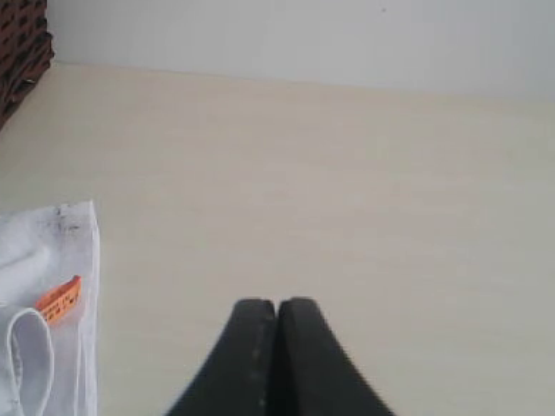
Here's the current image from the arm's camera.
| larger camera distance point (x=356, y=100) or point (x=128, y=227) | point (x=356, y=100) |
| point (x=298, y=201) or point (x=189, y=6) farther away | point (x=189, y=6) |
| distance camera to point (x=282, y=27) (cm) | 65.2 |
| depth to point (x=14, y=168) (cm) | 51.5 |
| camera range to point (x=185, y=307) (cm) | 41.1 |
